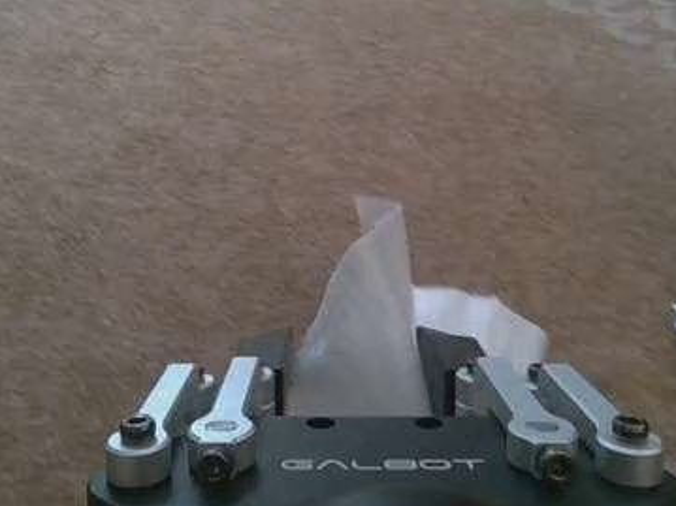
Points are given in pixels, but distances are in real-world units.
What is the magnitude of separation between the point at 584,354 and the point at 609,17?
1.200 ft

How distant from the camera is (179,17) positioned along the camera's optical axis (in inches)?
17.44

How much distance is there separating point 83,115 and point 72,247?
9.3 cm

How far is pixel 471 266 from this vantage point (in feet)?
1.064

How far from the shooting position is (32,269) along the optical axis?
27.7cm

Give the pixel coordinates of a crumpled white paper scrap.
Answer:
(377, 320)

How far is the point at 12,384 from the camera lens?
0.242 metres

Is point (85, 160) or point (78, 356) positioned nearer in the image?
point (78, 356)

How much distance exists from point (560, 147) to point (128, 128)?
0.763 ft

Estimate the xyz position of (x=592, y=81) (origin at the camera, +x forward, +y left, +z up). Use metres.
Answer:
(0.477, -0.166, 0.113)

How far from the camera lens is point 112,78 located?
38.2cm

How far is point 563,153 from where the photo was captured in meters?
0.405

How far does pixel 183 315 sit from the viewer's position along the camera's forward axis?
0.276 metres

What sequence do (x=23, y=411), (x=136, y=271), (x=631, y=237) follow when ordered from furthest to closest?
(x=631, y=237)
(x=136, y=271)
(x=23, y=411)

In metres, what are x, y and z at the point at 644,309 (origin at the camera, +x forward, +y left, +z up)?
(0.324, -0.132, -0.024)

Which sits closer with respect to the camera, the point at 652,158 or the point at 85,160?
the point at 85,160

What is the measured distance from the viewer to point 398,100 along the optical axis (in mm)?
415

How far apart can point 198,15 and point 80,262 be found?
0.225 metres
